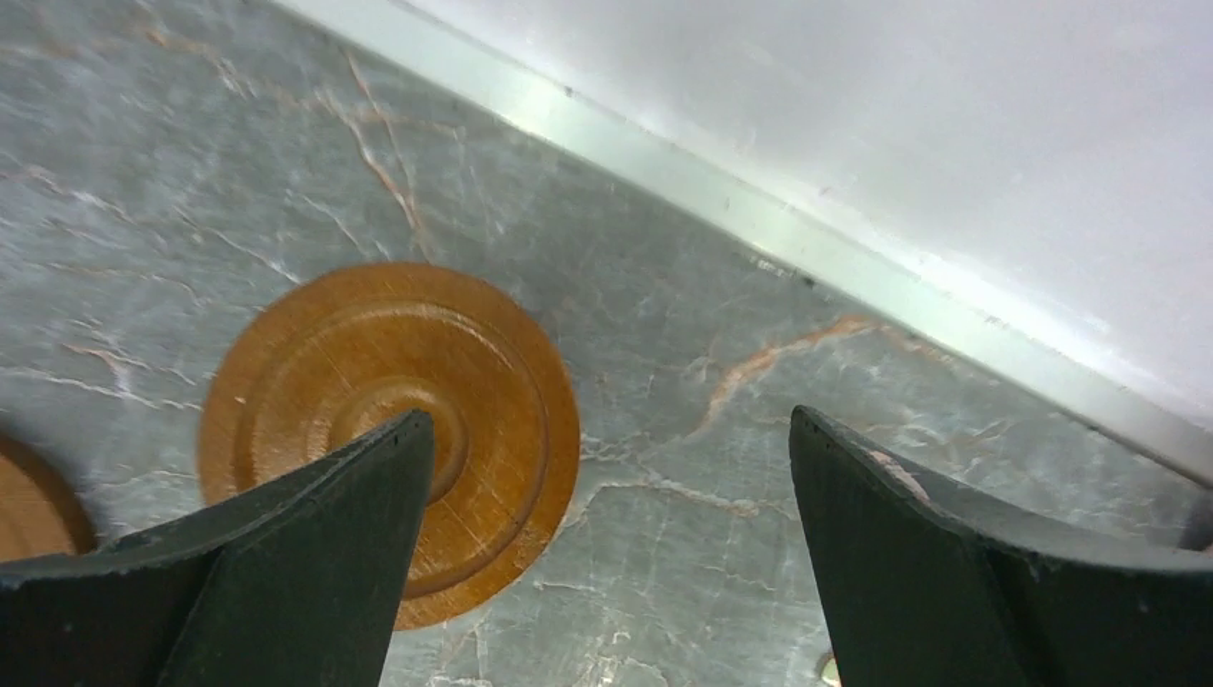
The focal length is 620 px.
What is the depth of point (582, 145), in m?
0.23
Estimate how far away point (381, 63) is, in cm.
20.3
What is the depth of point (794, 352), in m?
0.23
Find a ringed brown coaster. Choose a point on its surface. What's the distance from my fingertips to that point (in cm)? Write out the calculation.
Where the fingertips would meet: pixel (608, 423), depth ≈ 14.9 cm
Ringed brown coaster: pixel (394, 337), depth ≈ 18.8 cm
Ahead = object depth - fingertip depth = 18.8 - 14.9 = 3.9 cm
Right of the fingertips ≈ -6.6 cm
Down from the fingertips ≈ -2.1 cm
Total distance = √(ahead² + right² + down²) = √(3.9² + (-6.6)² + (-2.1)²) = 7.9 cm
